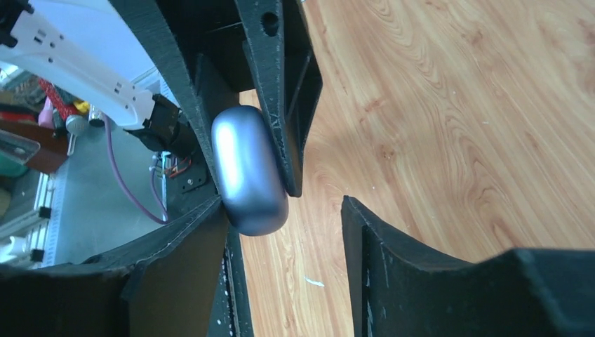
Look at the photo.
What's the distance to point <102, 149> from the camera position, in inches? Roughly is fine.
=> 31 in.
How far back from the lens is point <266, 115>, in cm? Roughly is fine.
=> Depth: 14 cm.
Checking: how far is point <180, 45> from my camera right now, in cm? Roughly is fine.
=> Looks like 14 cm.
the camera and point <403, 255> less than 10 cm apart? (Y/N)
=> Y
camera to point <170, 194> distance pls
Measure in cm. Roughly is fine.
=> Point <170, 194> sits about 61 cm away.
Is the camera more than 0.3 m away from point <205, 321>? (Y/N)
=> N
